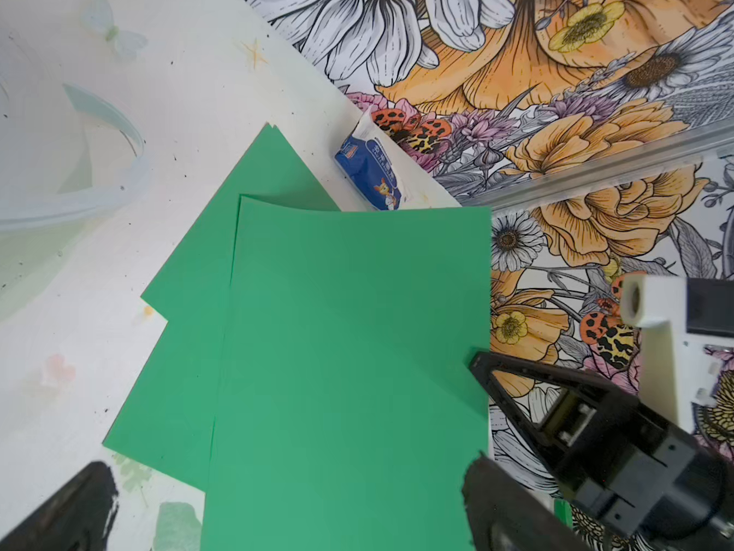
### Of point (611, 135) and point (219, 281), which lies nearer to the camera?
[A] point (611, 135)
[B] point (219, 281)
[B]

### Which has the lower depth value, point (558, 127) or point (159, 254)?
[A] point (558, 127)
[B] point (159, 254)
[B]

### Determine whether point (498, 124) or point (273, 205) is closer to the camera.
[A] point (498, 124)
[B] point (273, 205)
[B]

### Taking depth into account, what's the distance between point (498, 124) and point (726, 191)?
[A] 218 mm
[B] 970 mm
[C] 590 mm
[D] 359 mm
[D]

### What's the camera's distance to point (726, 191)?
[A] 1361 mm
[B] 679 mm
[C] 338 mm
[B]

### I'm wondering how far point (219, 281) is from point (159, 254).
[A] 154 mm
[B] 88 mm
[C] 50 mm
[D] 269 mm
[C]

